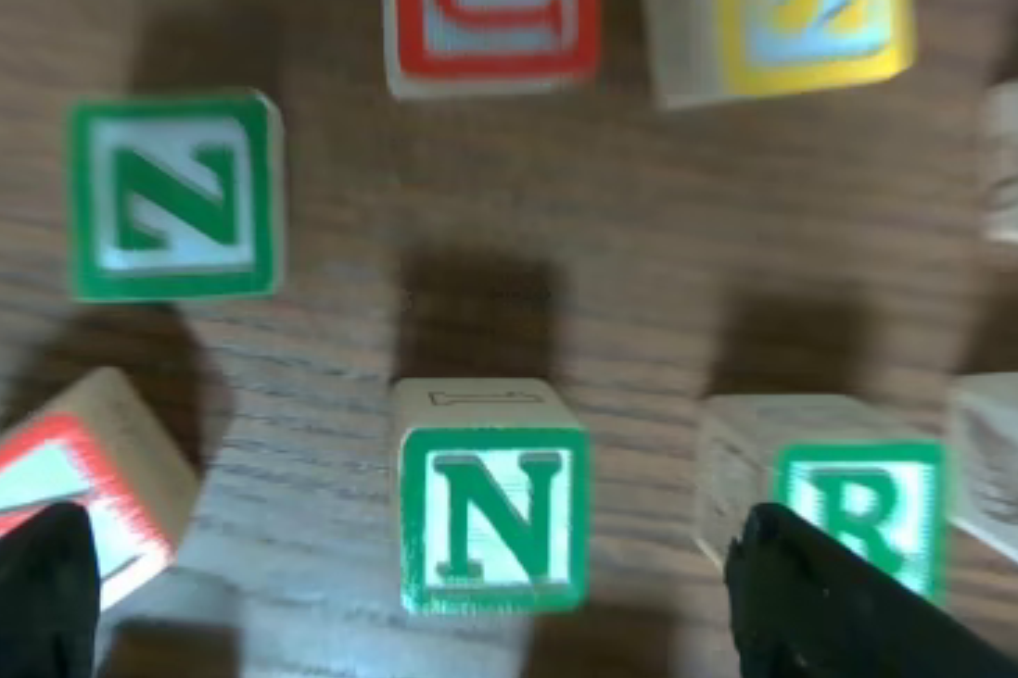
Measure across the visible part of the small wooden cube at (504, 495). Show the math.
Physical size ≈ 3.0 cm
Opposite edges: (396, 495), (588, 495)
Apparent size = 588 − 396 = 192 px
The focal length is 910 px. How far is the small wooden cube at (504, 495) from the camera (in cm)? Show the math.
Distance = focal length × physical size ÷ apparent size = 910 × 3.0 ÷ 192 = 14.2 cm
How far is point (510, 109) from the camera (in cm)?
16.5
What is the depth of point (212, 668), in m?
0.169
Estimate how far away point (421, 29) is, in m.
0.133
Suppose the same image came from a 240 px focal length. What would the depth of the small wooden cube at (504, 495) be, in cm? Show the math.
Distance = focal length × physical size ÷ apparent size = 240 × 3.0 ÷ 192 = 3.8 cm
